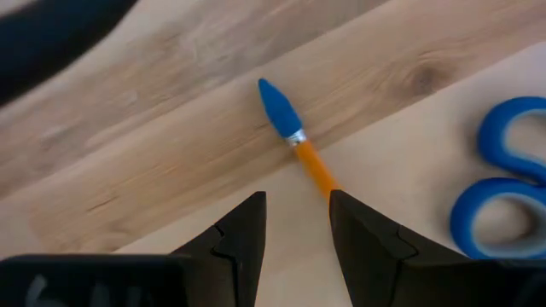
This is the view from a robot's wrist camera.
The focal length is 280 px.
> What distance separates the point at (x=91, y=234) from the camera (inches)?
4.8 inches
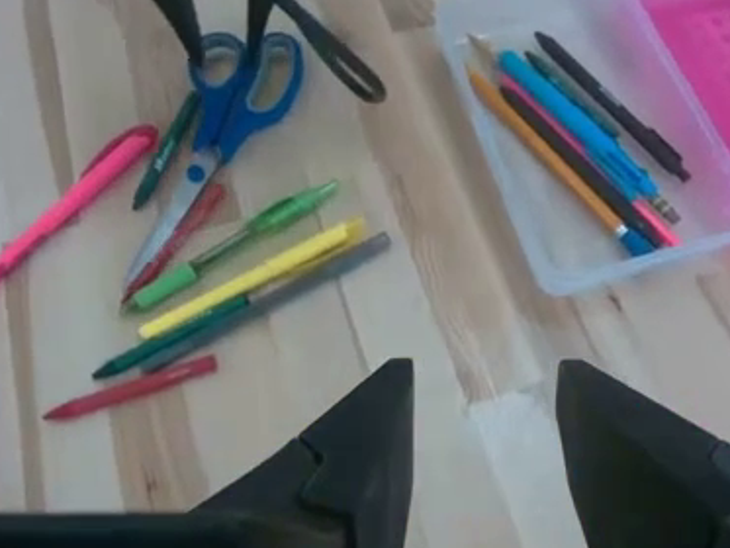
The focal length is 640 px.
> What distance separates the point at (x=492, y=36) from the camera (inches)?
17.2 inches
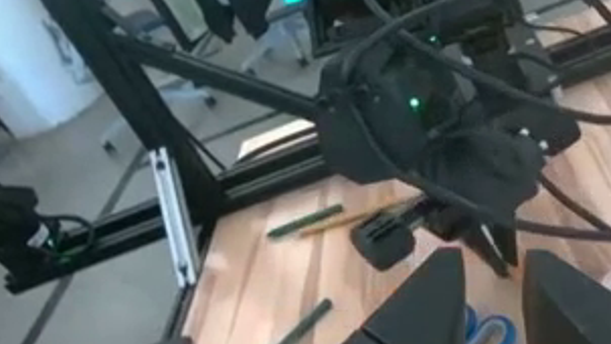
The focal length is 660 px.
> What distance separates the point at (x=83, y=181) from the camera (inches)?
147.1 inches
